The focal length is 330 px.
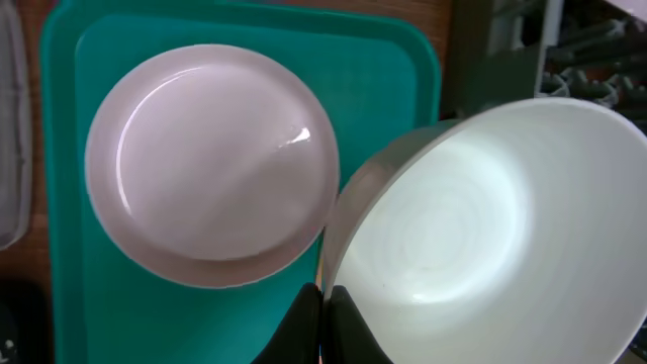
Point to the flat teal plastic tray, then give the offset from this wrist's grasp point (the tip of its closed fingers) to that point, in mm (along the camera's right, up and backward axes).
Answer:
(384, 70), offset (54, 131, -190)

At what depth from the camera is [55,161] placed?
0.781ft

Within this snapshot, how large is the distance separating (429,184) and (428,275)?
42 mm

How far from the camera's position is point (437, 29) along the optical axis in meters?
0.29

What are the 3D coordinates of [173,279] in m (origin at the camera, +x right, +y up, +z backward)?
(-0.116, -0.075, -0.252)

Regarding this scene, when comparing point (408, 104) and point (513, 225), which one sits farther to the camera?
point (408, 104)

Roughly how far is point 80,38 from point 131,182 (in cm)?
11.2

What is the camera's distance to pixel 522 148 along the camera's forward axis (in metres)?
0.12

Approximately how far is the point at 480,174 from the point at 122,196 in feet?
0.82

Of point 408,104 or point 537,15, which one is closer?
point 537,15

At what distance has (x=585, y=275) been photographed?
0.13m

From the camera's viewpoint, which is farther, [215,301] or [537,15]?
[215,301]

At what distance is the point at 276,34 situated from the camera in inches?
10.53

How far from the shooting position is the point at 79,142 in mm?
250

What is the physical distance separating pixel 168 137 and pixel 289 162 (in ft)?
0.32

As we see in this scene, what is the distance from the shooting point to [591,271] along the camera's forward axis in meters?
0.12

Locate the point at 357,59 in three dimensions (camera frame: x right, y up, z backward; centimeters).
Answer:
(2.9, 10.5, -28.0)

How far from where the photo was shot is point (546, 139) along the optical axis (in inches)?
4.35
